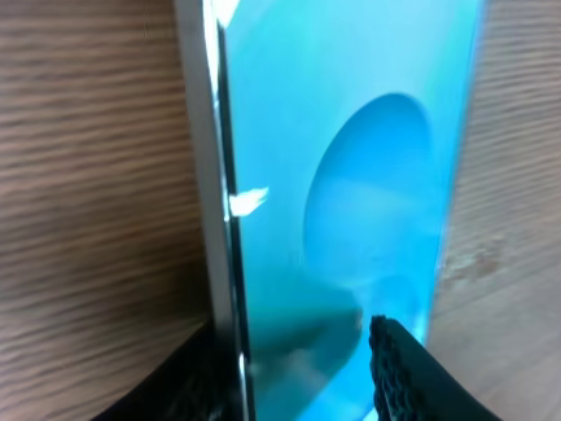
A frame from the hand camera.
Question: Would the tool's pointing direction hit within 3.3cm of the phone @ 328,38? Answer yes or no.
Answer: no

